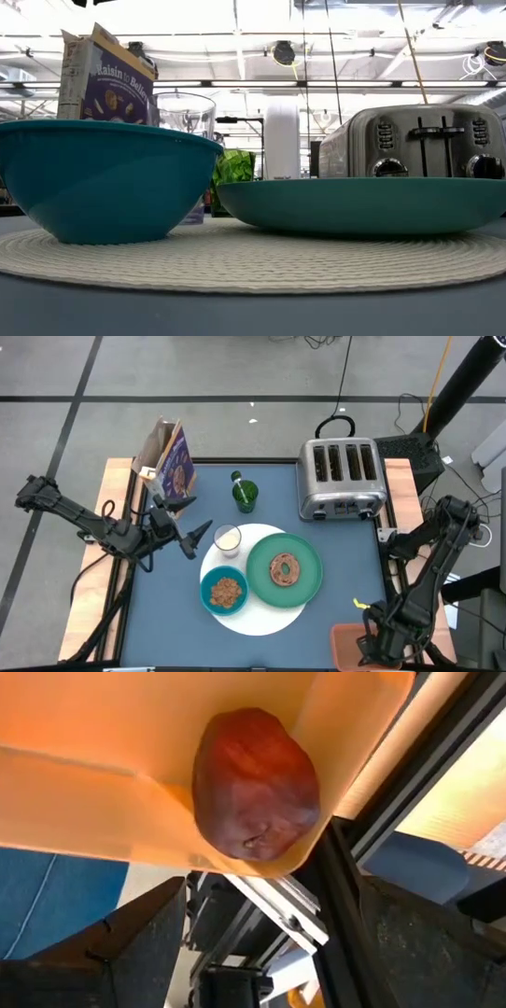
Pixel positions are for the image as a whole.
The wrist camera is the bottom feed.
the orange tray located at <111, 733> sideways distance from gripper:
left: 8.6 cm
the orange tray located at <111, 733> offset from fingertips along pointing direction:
11.1 cm
